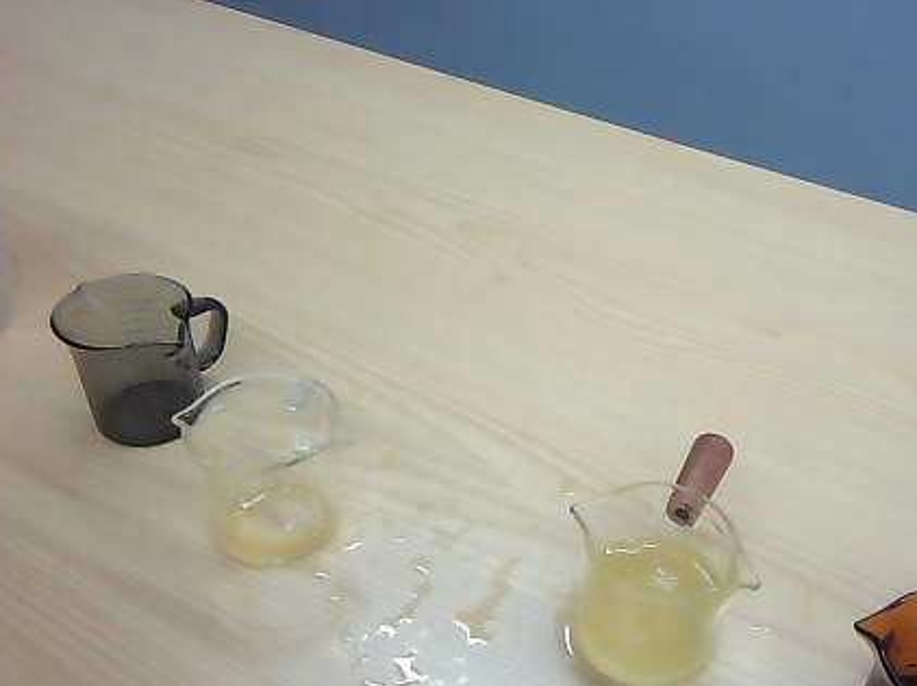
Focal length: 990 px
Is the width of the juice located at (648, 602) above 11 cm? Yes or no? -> no
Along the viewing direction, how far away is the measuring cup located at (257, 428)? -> 48.4 cm
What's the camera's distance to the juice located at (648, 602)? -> 38.2 cm
